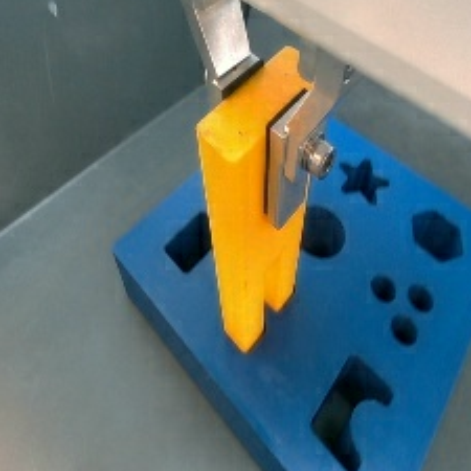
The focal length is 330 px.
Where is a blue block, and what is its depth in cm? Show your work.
Pixel: (342, 396)
Opposite edges: (217, 406), (470, 211)
Size in the image = √((470 - 217)² + (406 - 211)²) = 319 px
True size ≈ 24.2 cm
Distance = focal length × true size / size in the image = 330 × 24.2 / 319 = 25.0 cm
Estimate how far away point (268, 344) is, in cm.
21.6
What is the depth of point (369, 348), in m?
0.216
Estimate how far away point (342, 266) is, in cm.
24.7
